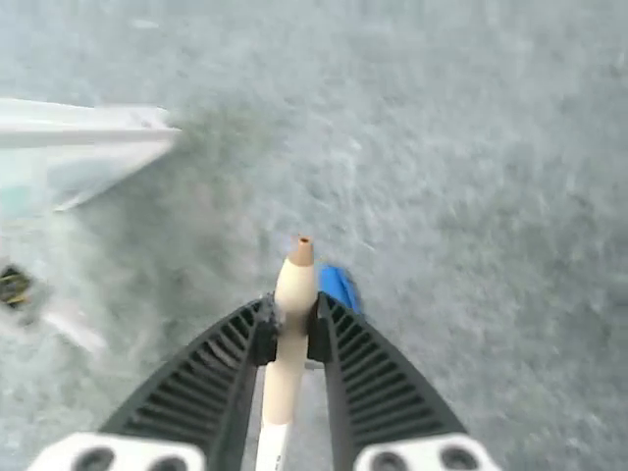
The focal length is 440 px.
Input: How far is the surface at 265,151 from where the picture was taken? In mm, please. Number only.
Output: 302
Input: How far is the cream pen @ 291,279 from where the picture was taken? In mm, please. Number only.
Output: 126
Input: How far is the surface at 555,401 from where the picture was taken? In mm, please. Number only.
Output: 221
